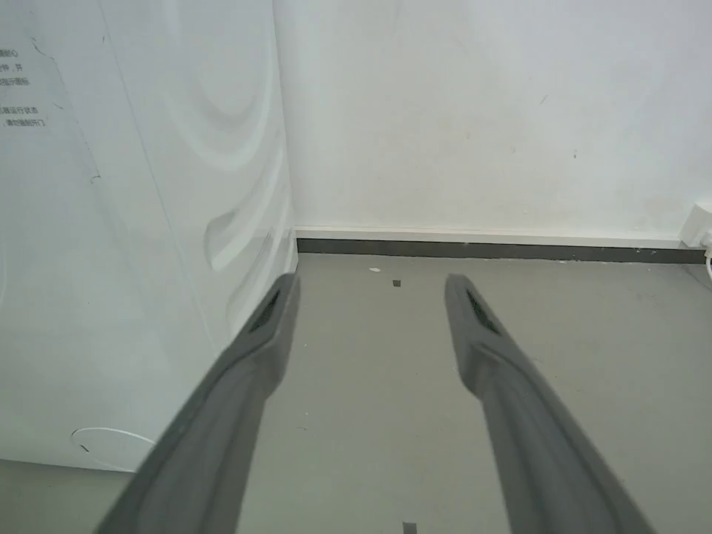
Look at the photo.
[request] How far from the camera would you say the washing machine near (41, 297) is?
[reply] 262 mm
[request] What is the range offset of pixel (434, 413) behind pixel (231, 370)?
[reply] 467 mm
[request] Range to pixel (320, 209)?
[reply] 792 mm
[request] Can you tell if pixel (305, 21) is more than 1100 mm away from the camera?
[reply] No
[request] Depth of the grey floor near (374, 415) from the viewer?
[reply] 543 mm
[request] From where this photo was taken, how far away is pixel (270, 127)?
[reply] 573 mm
